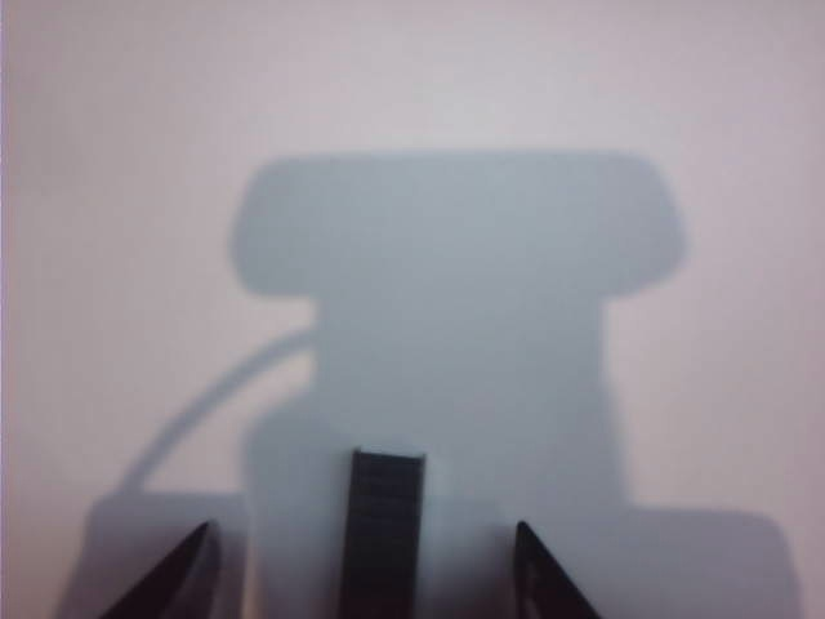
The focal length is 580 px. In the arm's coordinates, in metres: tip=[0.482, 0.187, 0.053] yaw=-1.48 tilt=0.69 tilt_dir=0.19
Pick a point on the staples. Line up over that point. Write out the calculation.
Staples: at (382, 529)
Where the gripper would land: (368, 531)
Gap right in the image: about 0.002 m
Gap up in the image: about 0.001 m
Image right, in the arm's axes = (cos(yaw), sin(yaw)) = (cos(-1.48), sin(-1.48)) = (0.091, -0.996)
Image up, in the arm's axes = (-sin(yaw), cos(yaw)) = (0.996, 0.091)
Move = gap right * image right + gap up * image up = 0.002 * (0.091, -0.996) + 0.001 * (0.996, 0.091) = (0.001, -0.002) m
New position = tip + move = (0.482, 0.187) + (0.001, -0.002) = (0.483, 0.185) m
Distance to move = sqrt(0.001^2 + (-0.002)^2) = 0.002 m
Lined up before moving (within 0.02 m)? 0.002 < 0.02, so yes
